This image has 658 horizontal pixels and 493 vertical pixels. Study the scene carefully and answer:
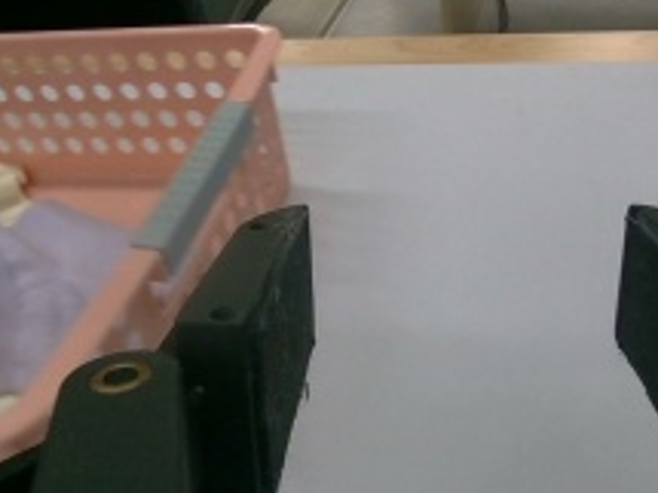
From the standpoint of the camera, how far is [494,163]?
328 mm

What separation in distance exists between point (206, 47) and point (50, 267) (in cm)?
11.6

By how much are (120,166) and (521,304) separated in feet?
0.73

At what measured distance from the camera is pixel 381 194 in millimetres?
328

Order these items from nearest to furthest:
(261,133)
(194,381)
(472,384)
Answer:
(194,381) → (472,384) → (261,133)

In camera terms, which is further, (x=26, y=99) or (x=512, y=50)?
(x=512, y=50)

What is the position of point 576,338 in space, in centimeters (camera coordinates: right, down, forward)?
(9.4, 3.5, 24.3)

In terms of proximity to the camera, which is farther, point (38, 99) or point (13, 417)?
point (38, 99)

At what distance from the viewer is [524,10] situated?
6.135 feet

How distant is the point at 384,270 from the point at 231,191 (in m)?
0.07

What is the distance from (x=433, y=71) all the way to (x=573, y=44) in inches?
4.29

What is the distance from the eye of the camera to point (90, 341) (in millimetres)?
177

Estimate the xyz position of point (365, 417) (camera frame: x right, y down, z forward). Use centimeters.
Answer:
(1.4, 6.1, 23.8)

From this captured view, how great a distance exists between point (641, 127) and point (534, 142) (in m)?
0.06

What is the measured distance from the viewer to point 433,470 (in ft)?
0.72

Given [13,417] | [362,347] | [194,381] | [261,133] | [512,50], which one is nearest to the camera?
[194,381]

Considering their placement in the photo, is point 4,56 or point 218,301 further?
point 4,56

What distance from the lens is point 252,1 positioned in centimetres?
196.3

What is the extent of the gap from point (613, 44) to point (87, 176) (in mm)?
338

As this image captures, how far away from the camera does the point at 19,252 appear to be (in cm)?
28.2

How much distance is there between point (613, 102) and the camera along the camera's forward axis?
347 millimetres

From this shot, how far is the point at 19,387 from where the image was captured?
0.837 ft

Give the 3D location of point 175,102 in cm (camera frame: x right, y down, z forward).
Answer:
(-7.3, -7.0, 33.1)
